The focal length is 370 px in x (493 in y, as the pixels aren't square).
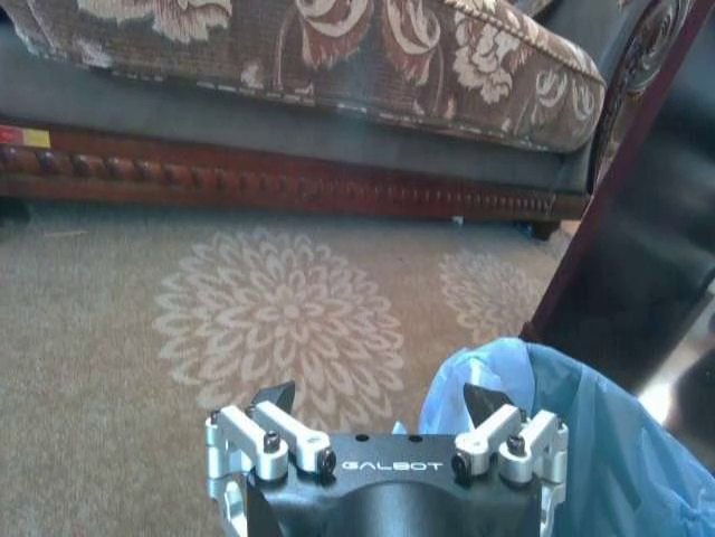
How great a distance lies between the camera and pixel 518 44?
79.5 centimetres

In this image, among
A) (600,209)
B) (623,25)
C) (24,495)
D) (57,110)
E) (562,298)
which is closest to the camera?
(24,495)

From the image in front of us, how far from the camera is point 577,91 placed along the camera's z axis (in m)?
0.951

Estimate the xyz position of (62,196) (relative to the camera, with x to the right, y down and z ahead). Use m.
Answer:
(-0.458, -0.087, 0.549)

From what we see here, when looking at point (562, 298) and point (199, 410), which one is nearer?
point (199, 410)

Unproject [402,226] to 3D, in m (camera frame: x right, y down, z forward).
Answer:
(0.117, -0.101, 1.067)

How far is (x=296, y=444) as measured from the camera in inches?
4.91

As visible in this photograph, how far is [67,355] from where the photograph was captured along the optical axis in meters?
0.481

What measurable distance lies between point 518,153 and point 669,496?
887mm

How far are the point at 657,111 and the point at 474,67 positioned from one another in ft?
1.038

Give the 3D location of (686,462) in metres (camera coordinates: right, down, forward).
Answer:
(0.252, 0.111, 0.282)

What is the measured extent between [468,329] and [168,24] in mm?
699

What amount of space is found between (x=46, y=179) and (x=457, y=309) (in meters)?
0.788

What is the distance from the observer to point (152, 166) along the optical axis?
1.955 feet

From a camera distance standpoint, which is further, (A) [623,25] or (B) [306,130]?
(A) [623,25]

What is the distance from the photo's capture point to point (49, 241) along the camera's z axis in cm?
60.3

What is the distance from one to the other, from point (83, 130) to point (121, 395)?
0.303m

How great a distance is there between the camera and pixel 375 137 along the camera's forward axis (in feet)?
2.593

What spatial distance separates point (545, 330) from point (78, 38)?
2.746 feet

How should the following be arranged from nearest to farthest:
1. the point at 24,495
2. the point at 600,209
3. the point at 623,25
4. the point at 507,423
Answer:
the point at 507,423 < the point at 24,495 < the point at 600,209 < the point at 623,25

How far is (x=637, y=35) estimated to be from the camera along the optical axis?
1.077m

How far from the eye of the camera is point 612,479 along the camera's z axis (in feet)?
1.032

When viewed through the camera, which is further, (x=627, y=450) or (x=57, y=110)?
(x=57, y=110)
